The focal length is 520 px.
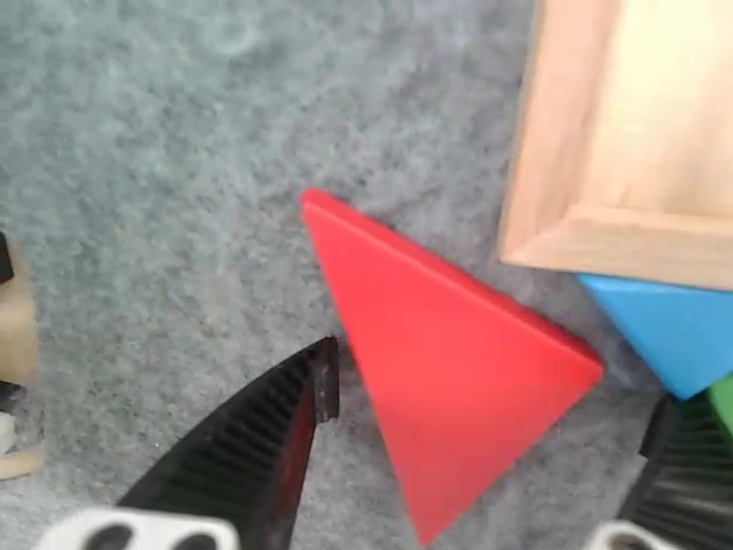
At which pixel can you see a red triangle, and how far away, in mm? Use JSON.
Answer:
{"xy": [442, 366], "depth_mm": 119}

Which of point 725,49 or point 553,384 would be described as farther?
point 553,384

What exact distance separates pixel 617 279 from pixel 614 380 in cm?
3.7

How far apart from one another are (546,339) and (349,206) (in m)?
0.051

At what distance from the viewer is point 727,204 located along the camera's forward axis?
0.303 ft

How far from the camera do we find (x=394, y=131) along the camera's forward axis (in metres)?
0.102

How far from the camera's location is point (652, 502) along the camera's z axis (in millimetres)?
79

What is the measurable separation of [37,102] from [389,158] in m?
0.072

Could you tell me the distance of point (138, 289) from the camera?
12.5 cm

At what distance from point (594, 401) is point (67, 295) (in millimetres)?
131

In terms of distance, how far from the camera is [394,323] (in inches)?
4.57

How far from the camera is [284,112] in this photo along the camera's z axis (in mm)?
102

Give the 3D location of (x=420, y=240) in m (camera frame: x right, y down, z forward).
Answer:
(0.013, -0.006, 0.112)

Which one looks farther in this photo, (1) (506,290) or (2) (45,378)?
(2) (45,378)

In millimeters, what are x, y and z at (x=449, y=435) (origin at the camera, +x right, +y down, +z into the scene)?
(22, 41, 127)

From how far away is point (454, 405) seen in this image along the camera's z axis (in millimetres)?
123

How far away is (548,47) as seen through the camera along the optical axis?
8.3cm

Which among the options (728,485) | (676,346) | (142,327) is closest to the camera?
(728,485)
